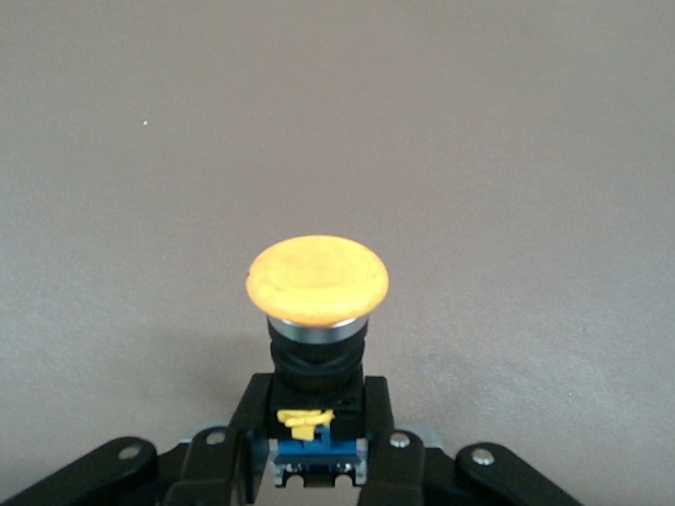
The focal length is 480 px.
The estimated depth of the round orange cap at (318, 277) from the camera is 125 millimeters.
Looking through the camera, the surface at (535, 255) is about 262 millimeters away.
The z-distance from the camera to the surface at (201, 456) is 113 millimeters.
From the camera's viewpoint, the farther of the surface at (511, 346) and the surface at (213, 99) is the surface at (213, 99).
